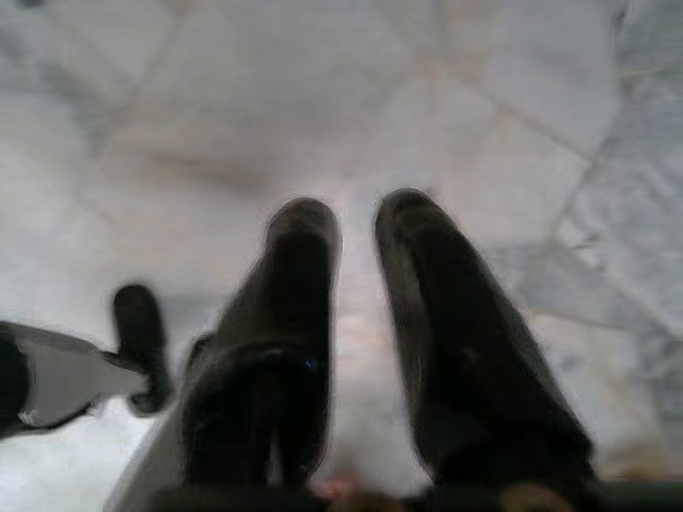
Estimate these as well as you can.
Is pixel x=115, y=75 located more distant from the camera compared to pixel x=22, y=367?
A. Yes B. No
A
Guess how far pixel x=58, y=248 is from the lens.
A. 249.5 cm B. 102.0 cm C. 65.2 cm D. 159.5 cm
C
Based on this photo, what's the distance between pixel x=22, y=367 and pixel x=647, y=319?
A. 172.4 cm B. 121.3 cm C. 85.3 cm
C
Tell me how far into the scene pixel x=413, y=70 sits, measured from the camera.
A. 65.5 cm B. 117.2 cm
A
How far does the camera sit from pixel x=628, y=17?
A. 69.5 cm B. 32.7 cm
A
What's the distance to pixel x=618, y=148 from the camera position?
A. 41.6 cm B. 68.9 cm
B
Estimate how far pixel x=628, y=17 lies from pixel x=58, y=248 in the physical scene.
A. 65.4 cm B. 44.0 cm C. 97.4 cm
C
